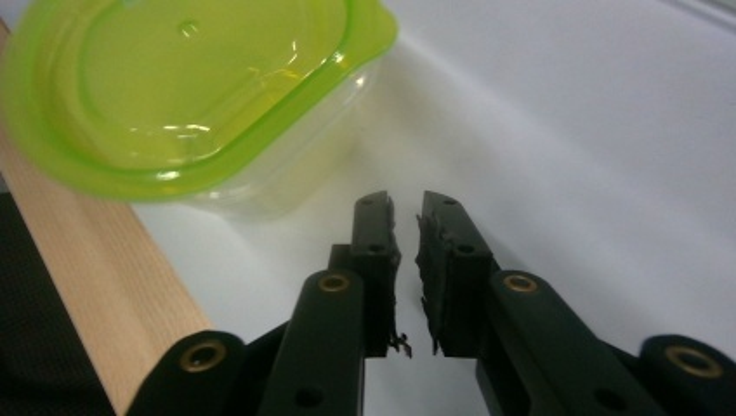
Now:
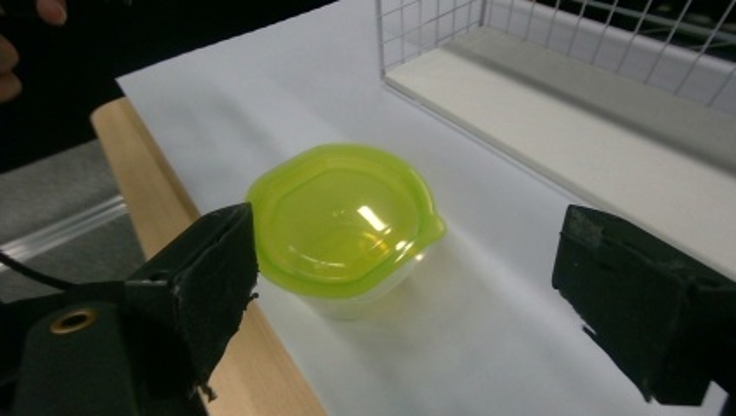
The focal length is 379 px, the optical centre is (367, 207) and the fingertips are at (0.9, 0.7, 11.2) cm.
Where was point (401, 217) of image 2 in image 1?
[314, 15]
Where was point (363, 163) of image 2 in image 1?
out of view
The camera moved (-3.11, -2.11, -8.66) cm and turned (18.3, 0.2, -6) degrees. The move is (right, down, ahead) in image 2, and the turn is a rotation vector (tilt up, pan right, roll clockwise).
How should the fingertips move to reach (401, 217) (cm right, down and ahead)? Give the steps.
Same point in image 1: (314, 15)
Lens distortion: small
Without the rotation = (314, 15) rotated by (-18.3, -0.2, 6) degrees = (330, 146)
Disparity in x = 330 - 401 = -71 px
Pixels from centre = 330 - 367 = -37 px
Depth = (focal length * move right - pixels from centre * move ahead) / disparity = (379 * (-3.11) - (-37) * (-8.66)) / (-71) = (-1178.69 - 320.42) / (-71) = -1499.11 / (-71) = 21.1 cm
Right of the camera = (x - centre x) * depth / focal length = (401 - 367) * 21.1 / 379 = 1.9 cm
Down from the camera = (y - centre y) * depth / focal length = (217 - 207) * 21.1 / 379 = 0.6 cm
From the fingertips = (right, down, depth) - fingertips = (1.9, 0.6, 21.1) - (0.9, 0.7, 11.2) = (1.0, -0.1, 9.9) cm
Between the fingers? no
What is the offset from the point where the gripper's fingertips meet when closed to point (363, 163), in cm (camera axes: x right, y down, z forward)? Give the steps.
Same point in image 1: out of view, so can't triangulate
Depth ≈ 23.2 cm
Right of the camera = (x - centre x) * depth / focal length = (363 - 367) * 23.2 / 379 = -0.2 cm
Down from the camera = (y - centre y) * depth / focal length = (163 - 207) * 23.2 / 379 = -2.7 cm
From the fingertips = (right, down, depth) - fingertips = (-0.2, -2.7, 23.2) - (0.9, 0.7, 11.2) = (-1.1, -3.4, 12.0) cm
Between the fingers? no
